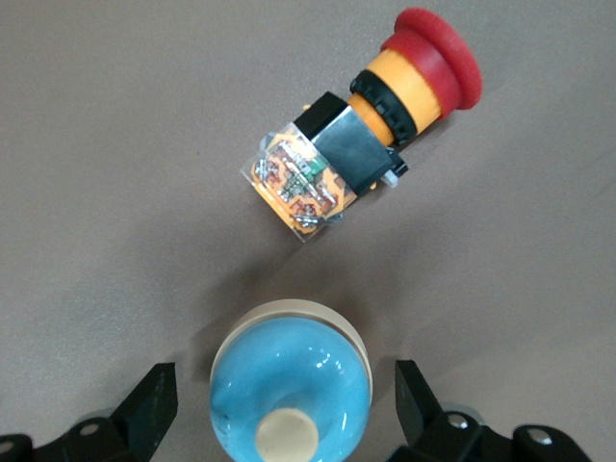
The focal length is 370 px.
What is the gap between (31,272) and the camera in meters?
0.153

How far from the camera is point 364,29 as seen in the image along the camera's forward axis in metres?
0.140

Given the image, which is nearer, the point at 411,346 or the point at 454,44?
the point at 454,44

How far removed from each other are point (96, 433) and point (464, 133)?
0.515 ft

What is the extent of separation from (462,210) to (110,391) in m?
0.165

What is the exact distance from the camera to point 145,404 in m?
0.123

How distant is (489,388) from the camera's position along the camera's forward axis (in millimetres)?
155

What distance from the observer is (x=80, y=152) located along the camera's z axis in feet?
0.483

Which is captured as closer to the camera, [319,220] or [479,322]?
[319,220]

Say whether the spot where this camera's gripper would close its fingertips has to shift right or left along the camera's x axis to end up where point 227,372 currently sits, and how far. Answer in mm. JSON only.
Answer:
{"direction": "left", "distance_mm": 18}

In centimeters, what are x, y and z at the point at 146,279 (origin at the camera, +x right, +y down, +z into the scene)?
(-6.7, 1.9, 15.2)

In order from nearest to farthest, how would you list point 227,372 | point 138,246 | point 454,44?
point 454,44, point 227,372, point 138,246

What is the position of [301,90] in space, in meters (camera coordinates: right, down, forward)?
(-0.003, -0.055, 0.143)

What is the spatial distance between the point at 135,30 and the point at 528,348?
0.663 ft

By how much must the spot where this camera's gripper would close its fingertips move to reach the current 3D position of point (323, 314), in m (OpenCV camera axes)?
(0.016, -0.028, -0.017)

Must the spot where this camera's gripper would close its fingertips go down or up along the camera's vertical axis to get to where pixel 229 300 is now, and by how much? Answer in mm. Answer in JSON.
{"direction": "up", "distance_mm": 32}

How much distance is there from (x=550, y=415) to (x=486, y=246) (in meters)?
0.078

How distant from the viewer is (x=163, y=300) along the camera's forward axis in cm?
15.3

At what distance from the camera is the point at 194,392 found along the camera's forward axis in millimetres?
158

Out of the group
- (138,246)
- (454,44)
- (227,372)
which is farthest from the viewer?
(138,246)

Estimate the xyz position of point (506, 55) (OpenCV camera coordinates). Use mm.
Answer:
(75, -68, 140)

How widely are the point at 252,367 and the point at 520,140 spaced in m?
0.131

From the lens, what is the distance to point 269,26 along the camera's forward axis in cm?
14.1

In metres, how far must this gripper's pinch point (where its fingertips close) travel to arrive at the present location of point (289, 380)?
0.041

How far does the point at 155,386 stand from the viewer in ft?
0.429

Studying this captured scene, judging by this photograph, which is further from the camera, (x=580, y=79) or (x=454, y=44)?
(x=580, y=79)

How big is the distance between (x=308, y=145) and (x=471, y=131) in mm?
69
